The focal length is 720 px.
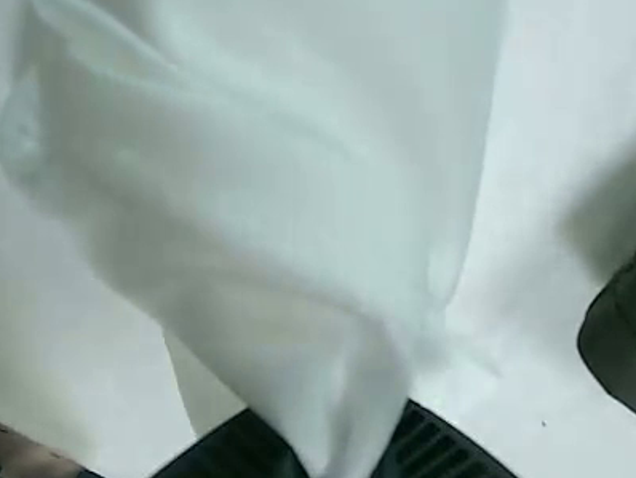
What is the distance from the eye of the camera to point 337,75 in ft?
0.446

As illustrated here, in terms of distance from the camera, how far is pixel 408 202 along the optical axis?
141 mm

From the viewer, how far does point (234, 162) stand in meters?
0.134

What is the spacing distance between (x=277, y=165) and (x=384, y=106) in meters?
0.023

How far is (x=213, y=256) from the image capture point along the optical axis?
0.438ft

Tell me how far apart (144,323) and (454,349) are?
80 mm

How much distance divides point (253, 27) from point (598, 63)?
0.209 feet

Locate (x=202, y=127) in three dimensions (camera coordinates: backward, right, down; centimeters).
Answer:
(-13.4, -2.1, -2.0)

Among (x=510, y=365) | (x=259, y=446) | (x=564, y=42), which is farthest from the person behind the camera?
(x=510, y=365)

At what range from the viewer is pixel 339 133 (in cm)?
13.7

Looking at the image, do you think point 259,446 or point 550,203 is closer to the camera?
point 259,446

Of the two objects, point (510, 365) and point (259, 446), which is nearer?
point (259, 446)

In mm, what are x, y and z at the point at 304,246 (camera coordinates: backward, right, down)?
(-131, -2, 1)

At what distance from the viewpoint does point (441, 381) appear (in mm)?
169

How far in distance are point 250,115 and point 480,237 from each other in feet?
0.183

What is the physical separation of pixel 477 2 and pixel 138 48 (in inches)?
2.44

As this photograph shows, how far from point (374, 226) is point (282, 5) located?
43mm

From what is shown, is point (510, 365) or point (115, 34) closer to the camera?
point (115, 34)

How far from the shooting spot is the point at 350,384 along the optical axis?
12.5 centimetres

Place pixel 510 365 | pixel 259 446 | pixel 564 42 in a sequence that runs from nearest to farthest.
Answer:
pixel 259 446, pixel 564 42, pixel 510 365

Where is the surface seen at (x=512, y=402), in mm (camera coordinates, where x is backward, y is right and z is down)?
(-171, 48, 40)

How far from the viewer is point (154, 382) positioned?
19.8 centimetres

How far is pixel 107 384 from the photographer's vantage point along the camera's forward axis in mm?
203
